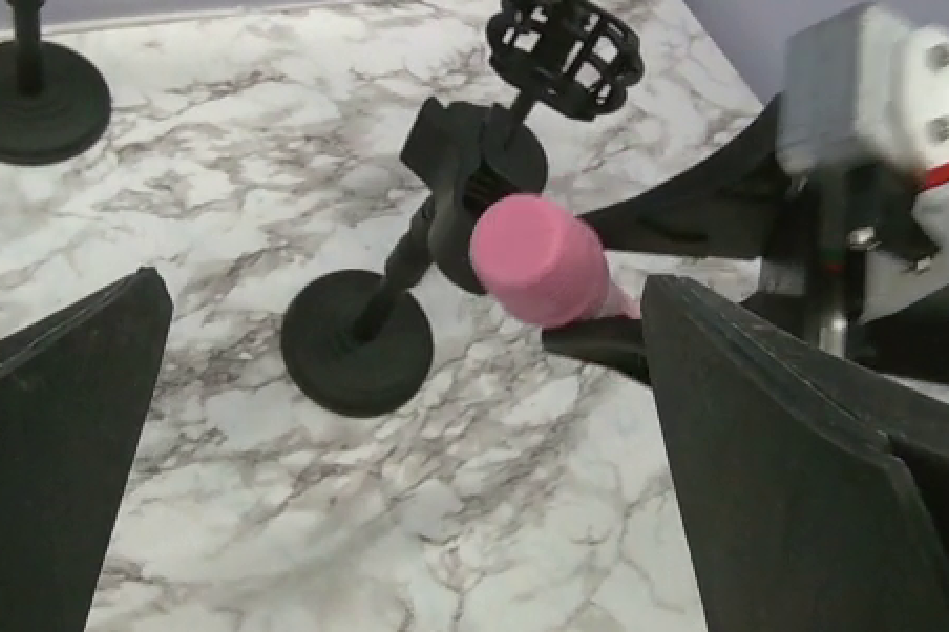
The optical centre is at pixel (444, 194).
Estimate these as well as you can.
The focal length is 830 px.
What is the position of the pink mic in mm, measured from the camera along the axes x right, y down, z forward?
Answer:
33, 22, 287
